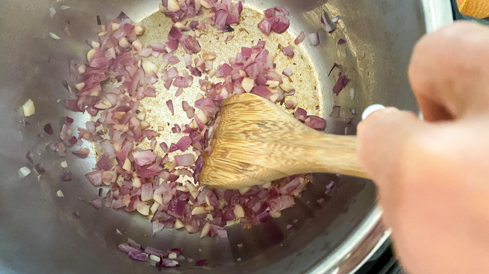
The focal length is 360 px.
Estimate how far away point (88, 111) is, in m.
0.328
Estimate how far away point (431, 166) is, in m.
0.114
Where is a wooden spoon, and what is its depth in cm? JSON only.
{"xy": [271, 147], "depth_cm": 24.1}
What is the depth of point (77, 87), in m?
0.321
